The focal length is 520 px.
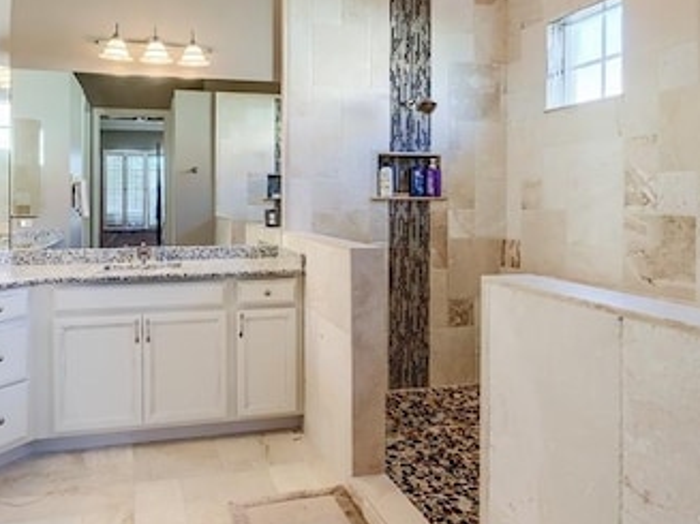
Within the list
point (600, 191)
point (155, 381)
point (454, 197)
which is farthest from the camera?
point (454, 197)

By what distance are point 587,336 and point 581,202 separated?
7.48ft

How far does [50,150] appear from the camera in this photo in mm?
2714

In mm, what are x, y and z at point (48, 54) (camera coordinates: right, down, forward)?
(-1752, -1201, 2624)

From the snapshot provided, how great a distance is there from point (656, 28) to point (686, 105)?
17.0 inches

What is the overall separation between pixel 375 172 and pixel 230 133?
1.00m

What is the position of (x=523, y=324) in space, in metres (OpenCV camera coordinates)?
(0.41, 0.14, 1.39)

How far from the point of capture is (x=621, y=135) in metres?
2.97

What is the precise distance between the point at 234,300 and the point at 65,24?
1881 millimetres

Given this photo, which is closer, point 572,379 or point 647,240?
point 572,379

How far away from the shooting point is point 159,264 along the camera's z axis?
9.48ft

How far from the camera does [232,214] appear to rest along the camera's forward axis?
3.15 meters

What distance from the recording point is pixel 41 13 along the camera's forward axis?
257 cm

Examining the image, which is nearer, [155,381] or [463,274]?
[155,381]

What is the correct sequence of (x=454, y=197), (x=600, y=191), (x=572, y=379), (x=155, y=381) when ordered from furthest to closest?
(x=454, y=197)
(x=600, y=191)
(x=155, y=381)
(x=572, y=379)

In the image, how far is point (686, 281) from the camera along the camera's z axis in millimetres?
2734

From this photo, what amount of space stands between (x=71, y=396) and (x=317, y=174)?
1.90 metres

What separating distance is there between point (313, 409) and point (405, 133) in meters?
1.87

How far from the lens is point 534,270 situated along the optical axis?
3666 millimetres

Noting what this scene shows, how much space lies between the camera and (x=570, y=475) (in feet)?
4.22

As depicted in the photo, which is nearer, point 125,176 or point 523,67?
point 125,176

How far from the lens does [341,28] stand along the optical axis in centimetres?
323

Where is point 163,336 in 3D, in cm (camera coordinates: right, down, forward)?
(-99, 38, 264)
